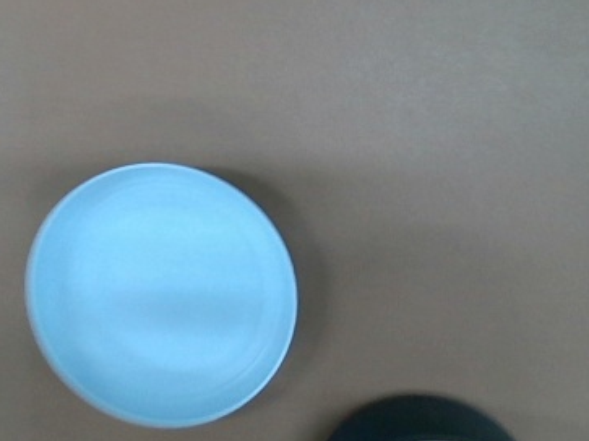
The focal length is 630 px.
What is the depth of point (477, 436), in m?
0.41
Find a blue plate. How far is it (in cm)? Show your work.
Position in the image: (161, 284)
Opposite edges: (26, 295), (296, 295)
Apparent size = 296 − 26 = 270 px
Physical size ≈ 20.1 cm
Distance = focal length × physical size / apparent size = 630 × 20.1 / 270 = 46.9 cm
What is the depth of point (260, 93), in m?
0.44
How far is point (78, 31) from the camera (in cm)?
45.4
